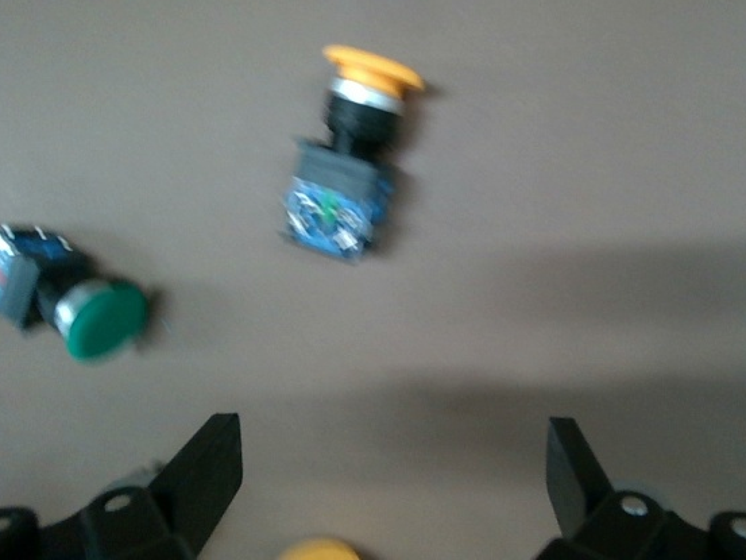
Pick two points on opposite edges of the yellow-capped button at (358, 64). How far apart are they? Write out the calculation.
Actual size ≈ 4.0 cm
Edges: (324, 52), (421, 89)
Apparent size = √((421 − 324)² + (89 − 52)²) = 104 px
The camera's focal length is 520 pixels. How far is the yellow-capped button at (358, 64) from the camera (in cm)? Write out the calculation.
Distance = focal length × actual size / apparent size = 520 × 4.0 / 104 = 20.0 cm
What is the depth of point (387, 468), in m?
0.24
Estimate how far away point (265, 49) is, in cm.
23.9
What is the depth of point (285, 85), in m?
0.24
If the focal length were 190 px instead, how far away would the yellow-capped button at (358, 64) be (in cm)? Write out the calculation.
Distance = focal length × actual size / apparent size = 190 × 4.0 / 104 = 7.3 cm
